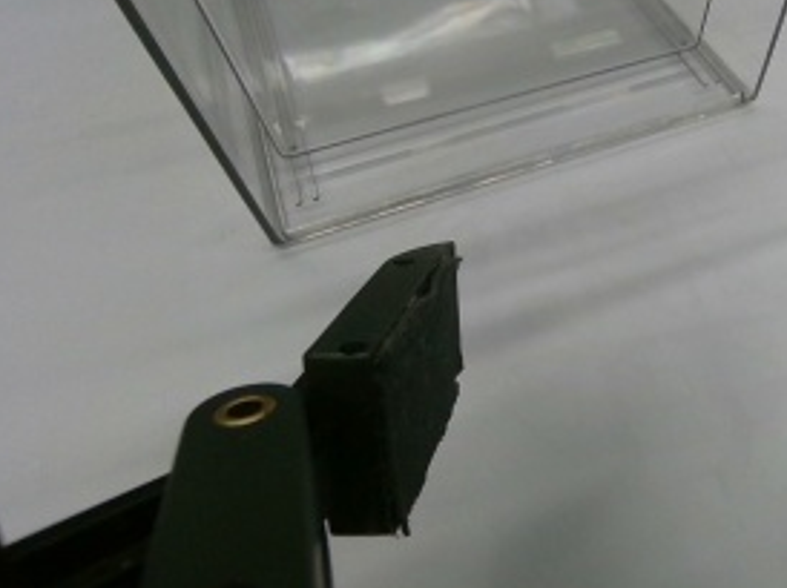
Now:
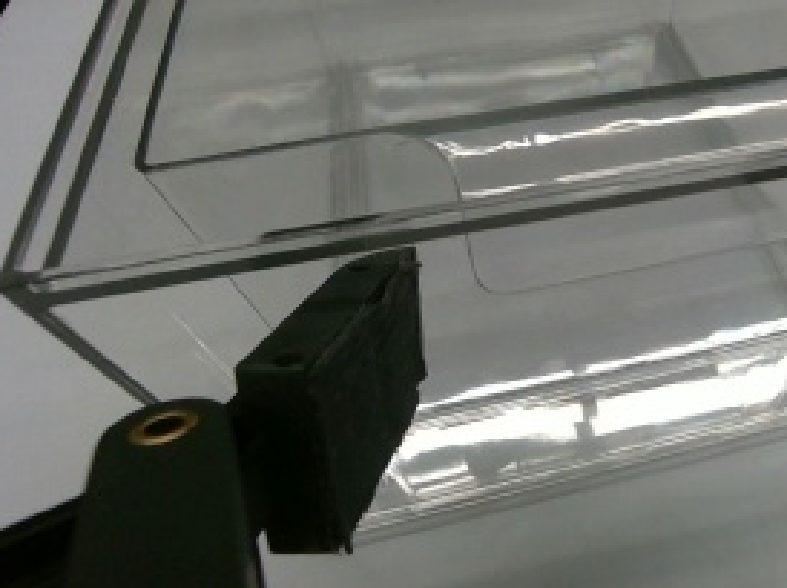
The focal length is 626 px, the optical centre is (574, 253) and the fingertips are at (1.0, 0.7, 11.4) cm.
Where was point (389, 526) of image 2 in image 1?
[325, 234]
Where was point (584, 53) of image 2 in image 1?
out of view
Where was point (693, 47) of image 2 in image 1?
out of view
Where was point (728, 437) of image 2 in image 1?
[620, 139]
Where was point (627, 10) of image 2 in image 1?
out of view
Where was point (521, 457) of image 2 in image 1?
[439, 171]
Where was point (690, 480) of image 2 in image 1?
[593, 174]
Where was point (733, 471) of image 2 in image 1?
[628, 162]
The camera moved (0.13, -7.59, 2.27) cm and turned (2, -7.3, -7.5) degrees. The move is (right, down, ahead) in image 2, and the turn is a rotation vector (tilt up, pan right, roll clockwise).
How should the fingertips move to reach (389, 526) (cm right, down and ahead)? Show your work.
In image 1: (325, 234)
Lens distortion: small
Without the rotation = (325, 234) rotated by (-2, 7.3, 7.5) degrees = (416, 230)
Shift in y = 230 - 526 = -296 px
Pixels from centre = 230 - 253 = -23 px
Depth = (focal length * move down - pixels from centre * move ahead) / shift = (626 * (-7.59) - (-23) * 2.27) / (-296) = (-4751.34 - (-52.21)) / (-296) = -4699.13 / (-296) = 15.9 cm
Right of the camera = (x - centre x) * depth / focal length = (389 - 574) * 15.9 / 626 = -4.7 cm
Down from the camera = (y - centre y) * depth / focal length = (526 - 253) * 15.9 / 626 = 6.9 cm
Offset = (right, down, depth) - fingertips = (-4.7, 6.9, 15.9) - (1.0, 0.7, 11.4) = (-5.7, 6.2, 4.5) cm
Would closing now pinch that exact spot? no
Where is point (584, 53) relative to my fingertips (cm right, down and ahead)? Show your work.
In image 1: out of view, so can't triangulate
Depth ≈ 27.1 cm
Right of the camera = (x - centre x) * depth / focal length = (584 - 574) * 27.1 / 626 = 0.4 cm
Down from the camera = (y - centre y) * depth / focal length = (53 - 253) * 27.1 / 626 = -8.7 cm
Offset = (right, down, depth) - fingertips = (0.4, -8.7, 27.1) - (1.0, 0.7, 11.4) = (-0.6, -9.4, 15.7) cm
Would closing now pinch that exact spot? no
